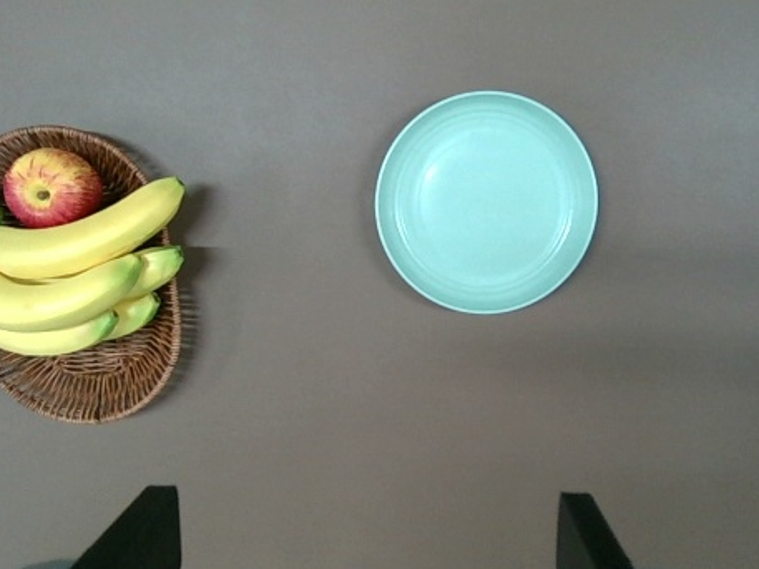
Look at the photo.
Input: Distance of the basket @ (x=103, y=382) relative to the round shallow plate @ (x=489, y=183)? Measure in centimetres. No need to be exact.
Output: 42
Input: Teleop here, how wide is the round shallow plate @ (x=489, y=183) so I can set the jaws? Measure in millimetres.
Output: 198
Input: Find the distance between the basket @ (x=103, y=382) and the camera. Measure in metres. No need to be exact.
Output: 0.63
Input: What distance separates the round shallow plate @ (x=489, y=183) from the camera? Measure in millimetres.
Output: 591
